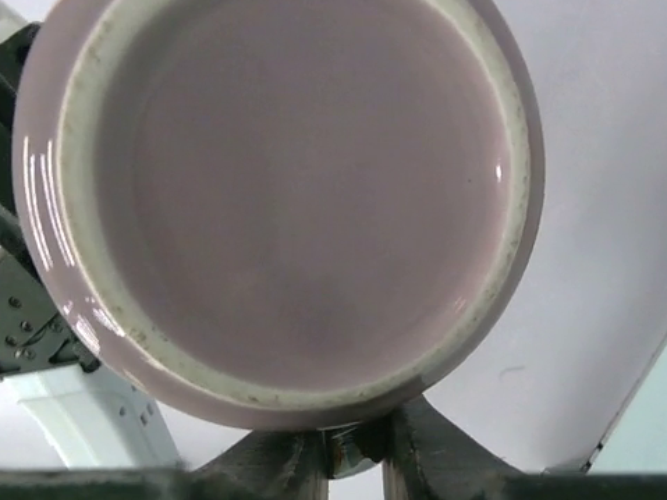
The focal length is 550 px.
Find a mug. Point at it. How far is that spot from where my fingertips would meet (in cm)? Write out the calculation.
Where the fingertips would meet: pixel (356, 370), depth ≈ 14.9 cm
Mug: pixel (279, 172), depth ≈ 9.7 cm
Ahead = object depth − fingertip depth = 9.7 − 14.9 = -5.2 cm
Right of the fingertips ≈ -1.3 cm
Down from the fingertips ≈ -4.1 cm
Straight-line distance = √(ahead² + right² + down²) = √((-5.2)² + (-1.3)² + (-4.1)²) = 6.7 cm
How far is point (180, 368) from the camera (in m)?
0.09
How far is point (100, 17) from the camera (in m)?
0.08
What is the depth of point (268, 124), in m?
0.10
